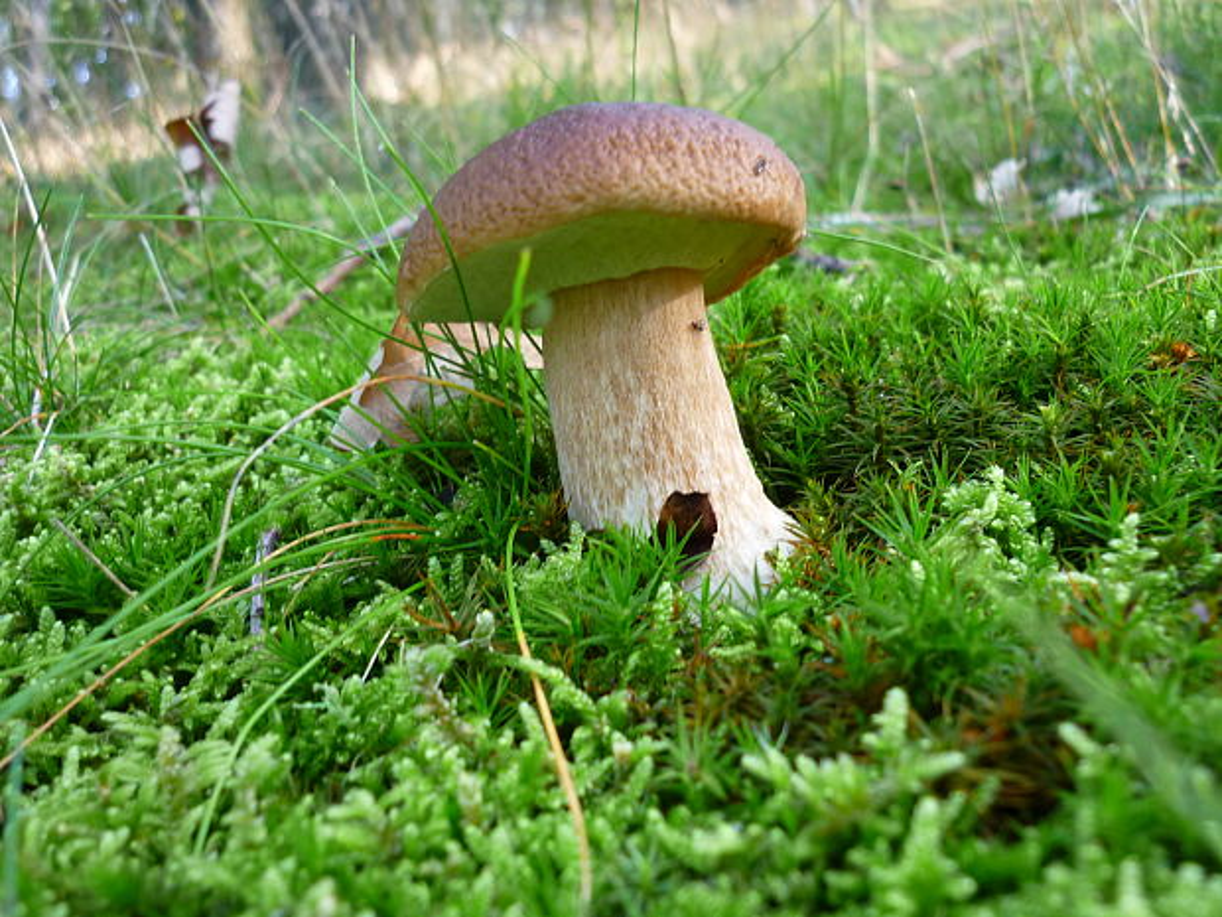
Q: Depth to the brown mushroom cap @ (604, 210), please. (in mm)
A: 173
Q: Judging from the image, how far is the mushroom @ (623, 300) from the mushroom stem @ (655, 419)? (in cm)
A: 3.0
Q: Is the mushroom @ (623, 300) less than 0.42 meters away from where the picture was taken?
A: yes
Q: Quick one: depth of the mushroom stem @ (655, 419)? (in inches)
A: 8.6
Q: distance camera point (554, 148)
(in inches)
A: 6.9
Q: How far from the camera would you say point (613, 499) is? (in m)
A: 0.219
